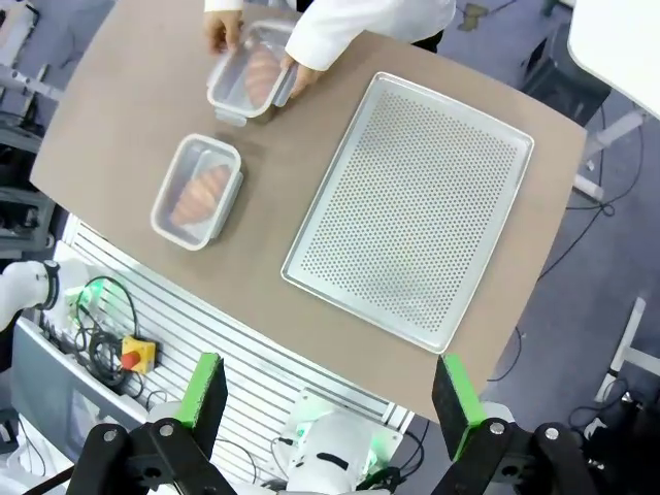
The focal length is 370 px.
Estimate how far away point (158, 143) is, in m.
0.70
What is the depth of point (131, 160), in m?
0.71
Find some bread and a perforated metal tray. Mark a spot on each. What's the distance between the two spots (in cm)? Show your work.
Bread: at (200, 196), depth ≈ 63.2 cm
Perforated metal tray: at (395, 242), depth ≈ 61.2 cm
Difference in the image plane ≈ 34.8 cm
Depth difference = 63.2 − 61.2 = 2.0 cm
Total distance = √(difference in the image plane² + depth difference²) = √(34.8² + 2.0²) = 34.9 cm
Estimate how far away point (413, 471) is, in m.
1.45
